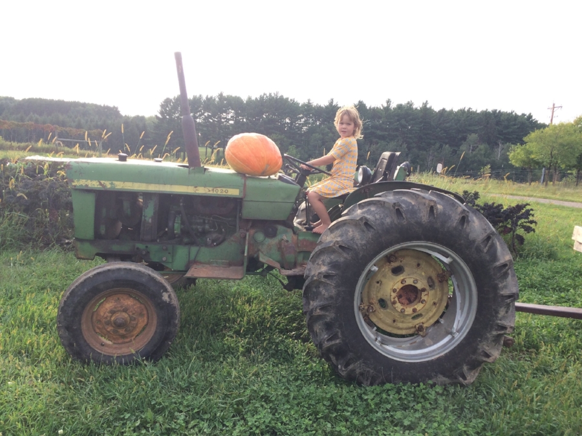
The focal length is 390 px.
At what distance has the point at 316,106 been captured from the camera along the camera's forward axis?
1148 inches

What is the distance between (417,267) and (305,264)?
951 millimetres

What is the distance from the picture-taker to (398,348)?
2.69m

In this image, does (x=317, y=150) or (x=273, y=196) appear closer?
(x=273, y=196)

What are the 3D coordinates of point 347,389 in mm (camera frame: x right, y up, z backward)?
(351, -1068, -2404)

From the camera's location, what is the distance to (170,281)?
3.74 m

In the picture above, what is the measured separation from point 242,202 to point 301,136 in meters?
25.2

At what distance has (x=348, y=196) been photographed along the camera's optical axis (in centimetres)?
313

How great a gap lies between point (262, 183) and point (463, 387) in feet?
6.55

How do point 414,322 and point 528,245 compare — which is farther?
point 528,245

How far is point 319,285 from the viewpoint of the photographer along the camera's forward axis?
243 centimetres

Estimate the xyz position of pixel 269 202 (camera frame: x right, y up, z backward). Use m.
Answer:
(-0.17, 0.12, -3.07)

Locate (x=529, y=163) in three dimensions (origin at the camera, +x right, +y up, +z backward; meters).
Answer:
(18.13, 4.18, -29.45)

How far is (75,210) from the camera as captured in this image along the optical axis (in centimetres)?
291

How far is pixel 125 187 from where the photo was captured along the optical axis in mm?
2855

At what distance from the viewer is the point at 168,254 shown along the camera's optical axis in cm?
313

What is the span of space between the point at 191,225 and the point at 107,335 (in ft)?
3.30

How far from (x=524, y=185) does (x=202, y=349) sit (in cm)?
2341

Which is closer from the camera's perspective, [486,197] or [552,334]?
[552,334]

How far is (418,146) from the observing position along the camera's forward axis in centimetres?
3189

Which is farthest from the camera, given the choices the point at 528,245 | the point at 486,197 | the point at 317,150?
the point at 317,150

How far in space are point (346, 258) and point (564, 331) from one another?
2.32 metres

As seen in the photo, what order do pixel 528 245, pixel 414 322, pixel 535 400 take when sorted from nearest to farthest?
1. pixel 535 400
2. pixel 414 322
3. pixel 528 245
